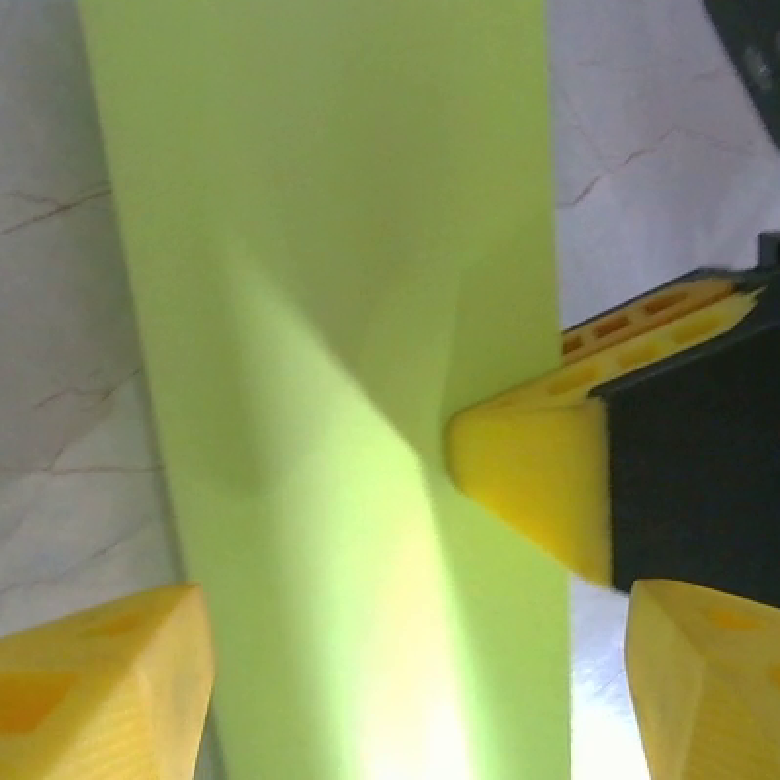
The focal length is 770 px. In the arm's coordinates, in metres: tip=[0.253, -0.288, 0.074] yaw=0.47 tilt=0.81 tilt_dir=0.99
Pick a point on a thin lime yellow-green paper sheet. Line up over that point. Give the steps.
Thin lime yellow-green paper sheet: at (329, 145)
Where the gripper would land: (221, 527)
Gap right in the image ≈ 0.017 m
Gap up in the image ≈ 0.063 m
Image right, in the arm's axes = (cos(yaw), sin(yaw)) = (cos(0.47), sin(0.47)) = (0.892, 0.453)
Image up, in the arm's axes = (-sin(yaw), cos(yaw)) = (-0.453, 0.892)
Move = gap right × image right + gap up × image up = 0.017 × (0.892, 0.453) + 0.063 × (-0.453, 0.892) = (-0.013, 0.064) m
Goal = tip + move = (0.253, -0.288) + (-0.013, 0.064) = (0.240, -0.224) m
Length of the move = √((-0.013)² + 0.064²) = 0.065 m
Already lined up (within 0.02 m)? 0.065 ≥ 0.02, so no
